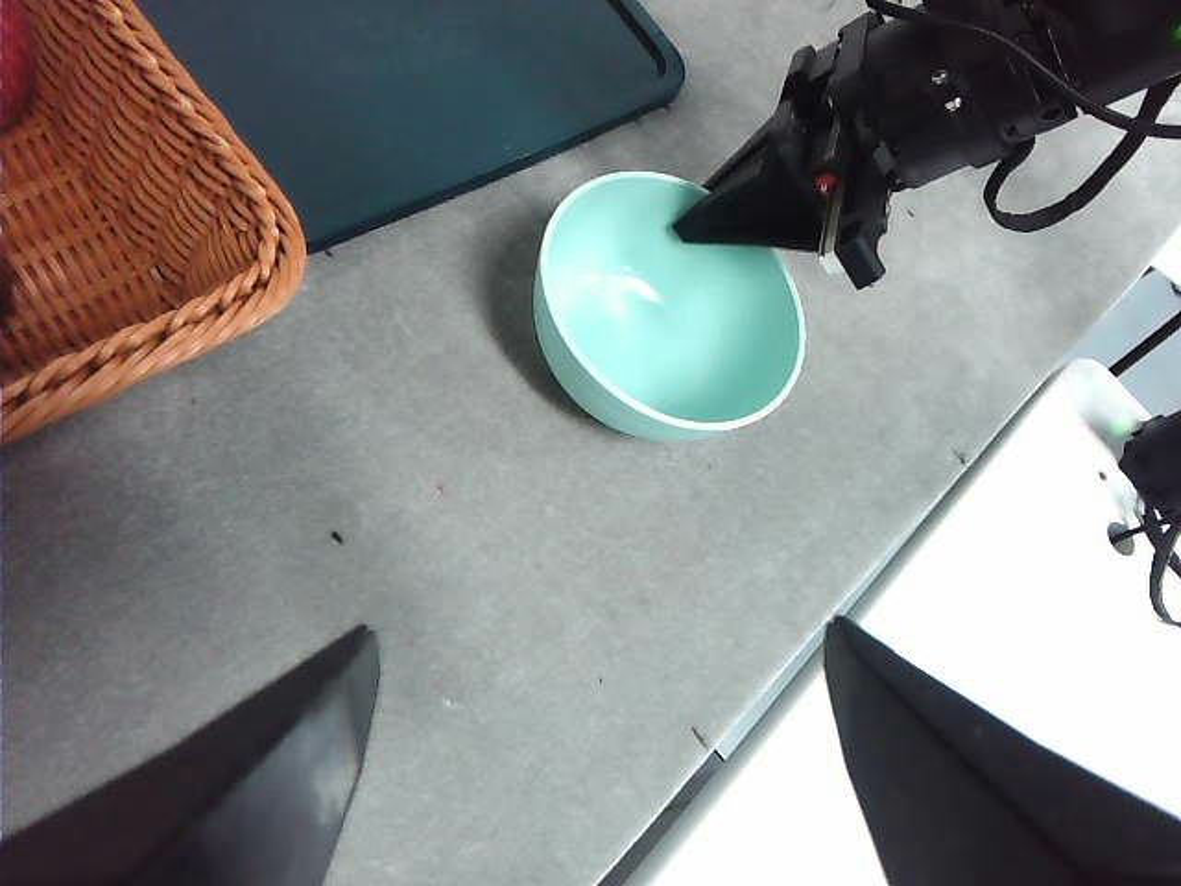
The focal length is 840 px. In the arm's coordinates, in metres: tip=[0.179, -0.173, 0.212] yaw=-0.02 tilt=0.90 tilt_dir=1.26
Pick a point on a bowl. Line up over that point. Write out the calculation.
Bowl: at (657, 314)
Where the gripper would land: (416, 791)
Offset right in the picture ≈ 0.091 m
Offset up in the picture ≈ 0.213 m
Picture right, in the arm's axes = (cos(yaw), sin(yaw)) = (cos(-0.02), sin(-0.02)) = (1.000, -0.020)
Picture up, in the arm's axes = (-sin(yaw), cos(yaw)) = (0.020, 1.000)
Move = offset right · picture right + offset up · picture up = 0.091 · (1.000, -0.020) + 0.213 · (0.020, 1.000) = (0.095, 0.211) m
Target = tip + move = (0.179, -0.173) + (0.095, 0.211) = (0.274, 0.038) m
Length of the move = √(0.095² + 0.211²) = 0.231 m
Lined up to begin with (within 0.02 m)? 0.231 ≥ 0.02, so no
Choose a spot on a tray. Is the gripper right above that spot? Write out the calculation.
Tray: at (406, 93)
Where the gripper would land: (416, 791)
Offset right in the picture ≈ -0.038 m
Offset up in the picture ≈ 0.300 m
Picture right, in the arm's axes = (cos(yaw), sin(yaw)) = (cos(-0.02), sin(-0.02)) = (1.000, -0.020)
Picture up, in the arm's axes = (-sin(yaw), cos(yaw)) = (0.020, 1.000)
Move = offset right · picture right + offset up · picture up = -0.038 · (1.000, -0.020) + 0.300 · (0.020, 1.000) = (-0.032, 0.301) m
Target = tip + move = (0.179, -0.173) + (-0.032, 0.301) = (0.147, 0.128) m
Length of the move = √((-0.032)² + 0.301²) = 0.303 m
Lined up (within 0.02 m)? 0.303 ≥ 0.02, so no
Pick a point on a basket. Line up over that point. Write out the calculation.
Basket: at (111, 261)
Where the gripper would land: (416, 791)
Offset right in the picture ≈ -0.130 m
Offset up in the picture ≈ 0.171 m
Picture right, in the arm's axes = (cos(yaw), sin(yaw)) = (cos(-0.02), sin(-0.02)) = (1.000, -0.020)
Picture up, in the arm's axes = (-sin(yaw), cos(yaw)) = (0.020, 1.000)
Move = offset right · picture right + offset up · picture up = -0.130 · (1.000, -0.020) + 0.171 · (0.020, 1.000) = (-0.127, 0.174) m
Target = tip + move = (0.179, -0.173) + (-0.127, 0.174) = (0.052, 0.001) m
Length of the move = √((-0.127)² + 0.174²) = 0.215 m
Lined up to begin with (within 0.02 m)? 0.215 ≥ 0.02, so no
